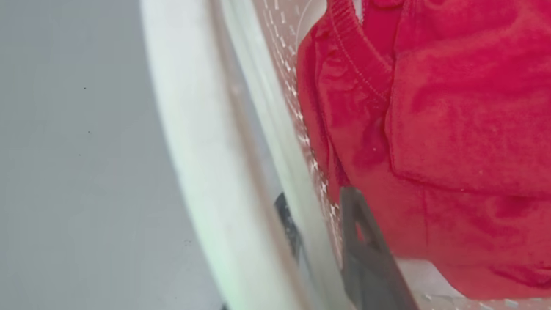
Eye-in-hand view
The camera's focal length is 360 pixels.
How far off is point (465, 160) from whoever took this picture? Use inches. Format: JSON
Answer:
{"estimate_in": 6.9}
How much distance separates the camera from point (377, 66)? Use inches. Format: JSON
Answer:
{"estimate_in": 8.1}
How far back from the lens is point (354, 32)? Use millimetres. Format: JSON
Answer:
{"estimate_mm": 210}
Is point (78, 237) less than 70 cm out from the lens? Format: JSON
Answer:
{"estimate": true}
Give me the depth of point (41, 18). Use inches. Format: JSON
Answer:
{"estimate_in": 17.9}
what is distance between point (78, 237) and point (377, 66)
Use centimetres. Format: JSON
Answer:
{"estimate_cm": 35.5}
